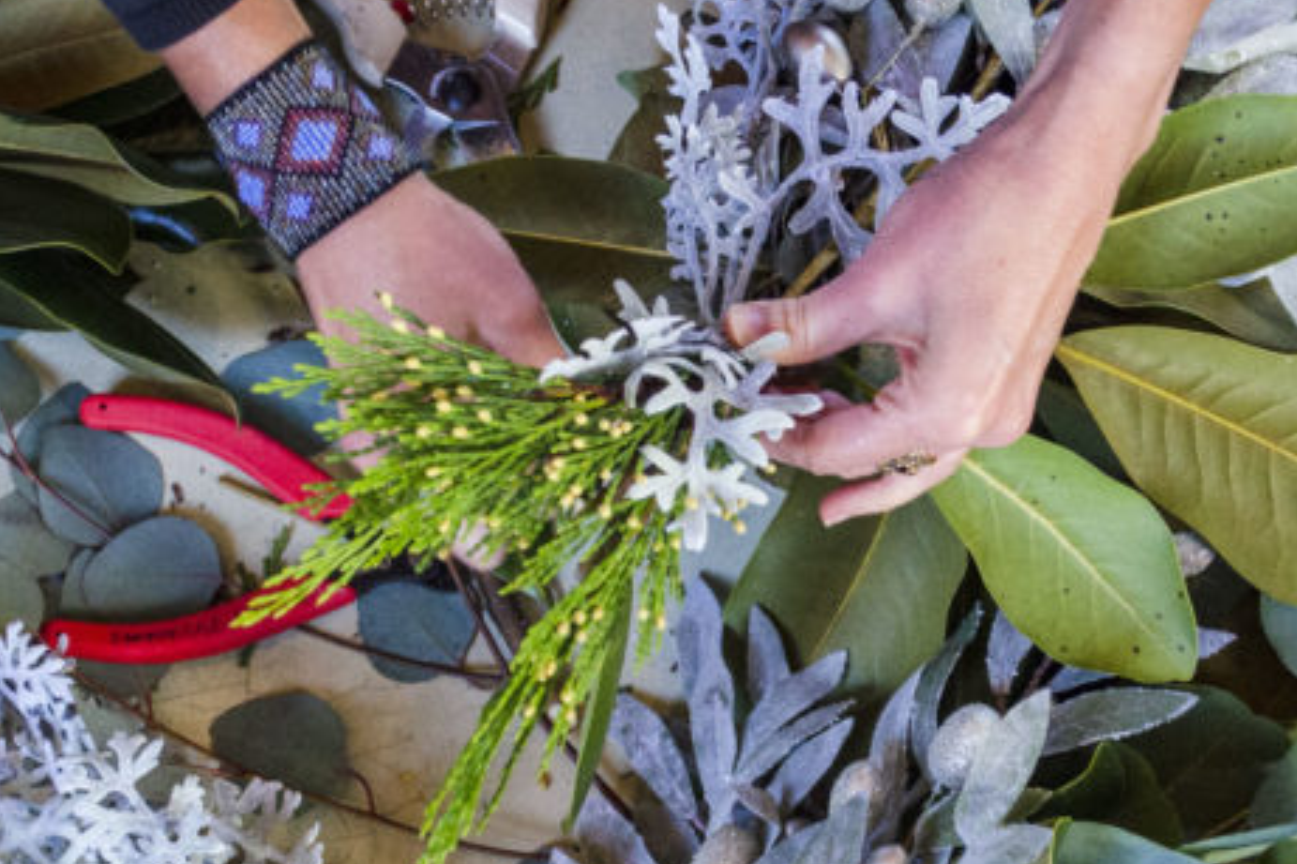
For the patterned cuff bracelet versus the shears handle near (187, 631), the deeper object is the shears handle.
The camera depth at pixel (395, 510) is 52.6 centimetres.
The distance from the camera to pixel (274, 420) is 74.6 centimetres.
Compared with pixel (1211, 367), pixel (125, 538) is farther from the lens by 10.0 centimetres.
